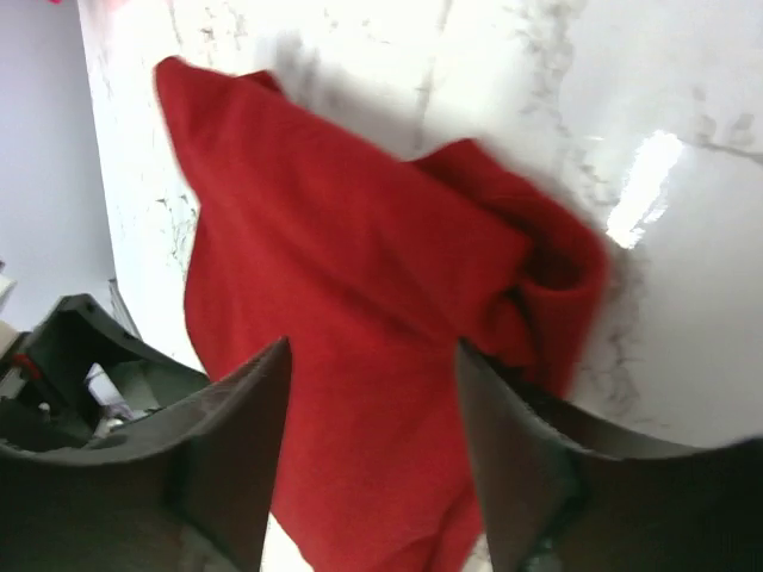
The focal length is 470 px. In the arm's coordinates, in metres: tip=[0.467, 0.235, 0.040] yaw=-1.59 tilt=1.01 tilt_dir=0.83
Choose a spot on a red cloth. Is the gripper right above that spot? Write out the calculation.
Red cloth: at (335, 244)
Where the gripper would land: (400, 342)
Offset right in the image ≈ -0.019 m
Offset up in the image ≈ 0.032 m
Image right, in the arm's axes = (cos(yaw), sin(yaw)) = (cos(-1.59), sin(-1.59)) = (-0.019, -1.000)
Image up, in the arm's axes = (-sin(yaw), cos(yaw)) = (1.000, -0.019)
Move = offset right × image right + offset up × image up = -0.019 × (-0.019, -1.000) + 0.032 × (1.000, -0.019) = (0.032, 0.018) m
Target = tip + move = (0.467, 0.235) + (0.032, 0.018) = (0.499, 0.253) m
Distance to move = √(0.032² + 0.018²) = 0.037 m
Lined up (within 0.02 m)? 0.037 ≥ 0.02, so no
